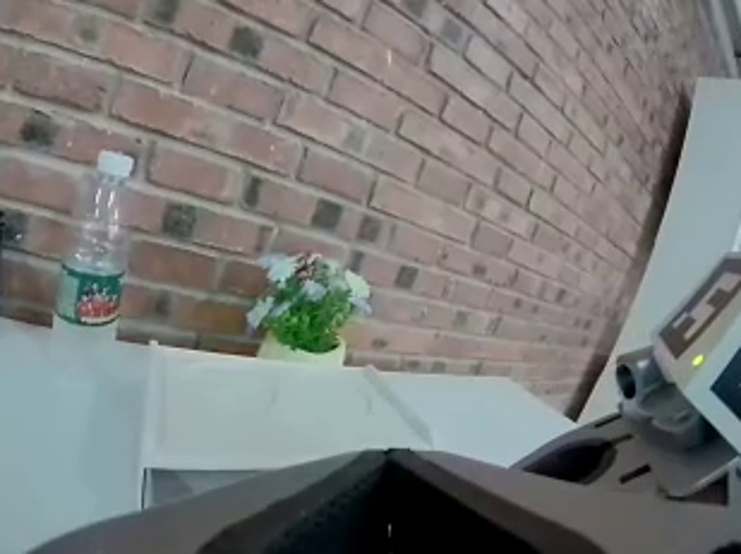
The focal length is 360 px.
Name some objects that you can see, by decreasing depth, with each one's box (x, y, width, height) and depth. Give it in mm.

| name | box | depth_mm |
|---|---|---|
| potted flower plant | [247, 254, 122, 113] | 410 |
| clear plastic bottle | [53, 151, 81, 187] | 285 |
| white box | [137, 343, 295, 165] | 247 |

